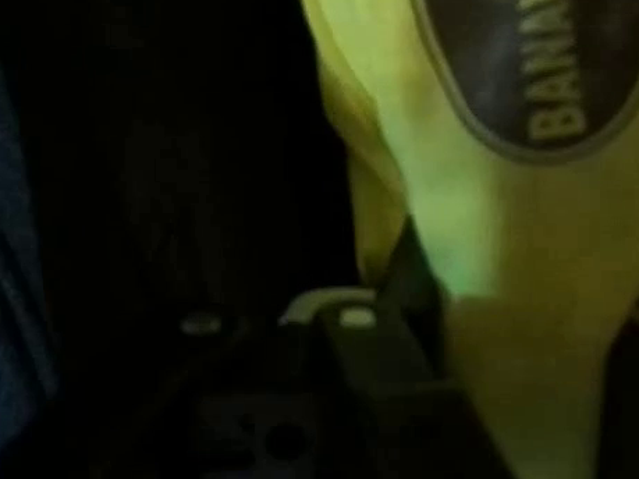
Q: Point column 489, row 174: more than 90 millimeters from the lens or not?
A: Yes.
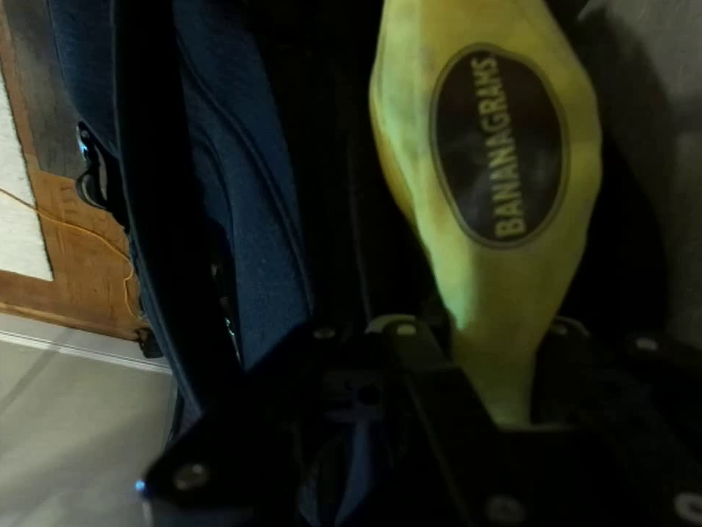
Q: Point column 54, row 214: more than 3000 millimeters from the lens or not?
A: No.
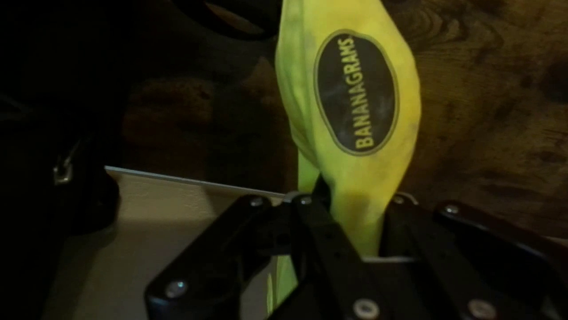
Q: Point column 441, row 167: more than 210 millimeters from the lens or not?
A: Yes.
